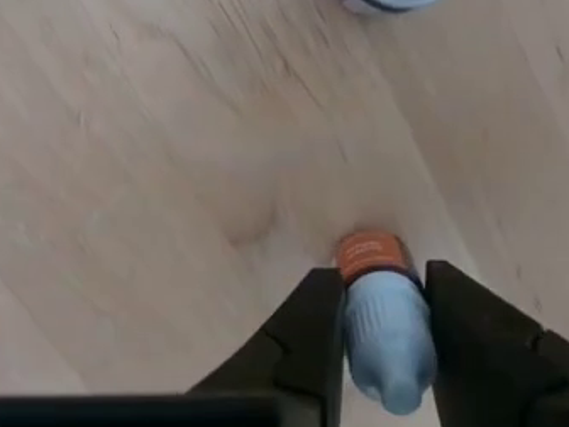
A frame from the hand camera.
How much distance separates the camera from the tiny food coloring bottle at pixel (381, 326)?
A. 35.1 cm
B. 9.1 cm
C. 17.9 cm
B.
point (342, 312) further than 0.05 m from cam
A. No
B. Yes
B.
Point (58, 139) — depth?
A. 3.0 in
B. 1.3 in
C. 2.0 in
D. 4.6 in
D.
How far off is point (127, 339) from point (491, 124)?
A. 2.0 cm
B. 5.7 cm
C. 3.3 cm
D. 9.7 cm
D.
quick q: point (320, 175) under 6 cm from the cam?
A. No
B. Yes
A.
